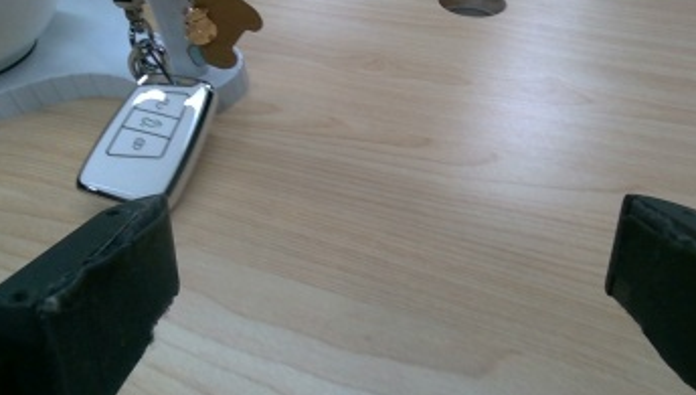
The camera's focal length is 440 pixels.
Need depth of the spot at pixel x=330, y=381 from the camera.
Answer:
Somewhere near 5.7 in.
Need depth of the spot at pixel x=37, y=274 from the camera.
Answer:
Somewhere near 2.4 in.
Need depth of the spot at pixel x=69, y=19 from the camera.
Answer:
Somewhere near 11.0 in.
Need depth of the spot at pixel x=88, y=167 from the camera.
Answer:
Somewhere near 7.1 in.
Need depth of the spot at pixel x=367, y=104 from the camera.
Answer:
Somewhere near 9.4 in.
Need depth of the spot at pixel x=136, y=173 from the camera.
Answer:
Somewhere near 7.1 in.
